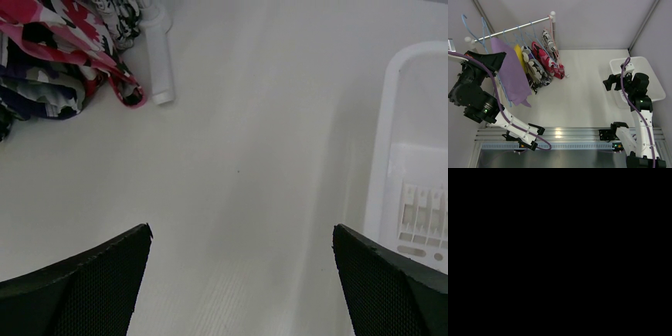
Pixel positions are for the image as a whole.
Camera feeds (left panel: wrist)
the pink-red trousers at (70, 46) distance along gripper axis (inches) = 11.7
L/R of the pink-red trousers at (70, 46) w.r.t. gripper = left
